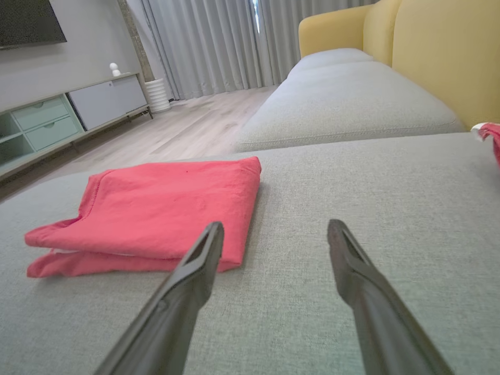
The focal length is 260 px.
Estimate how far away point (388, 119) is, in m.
0.569
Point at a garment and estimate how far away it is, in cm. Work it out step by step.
Location: (156, 208)
Edge pixels: (43, 225), (253, 213)
Size in the image = sqrt((253 - 43)^2 + (225 - 213)^2) = 210 px
True size: about 21.2 cm
Distance = focal length * true size / size in the image = 260 * 21.2 / 210 = 26.2 cm
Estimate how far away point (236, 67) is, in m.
3.486
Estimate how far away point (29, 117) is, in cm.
172.6
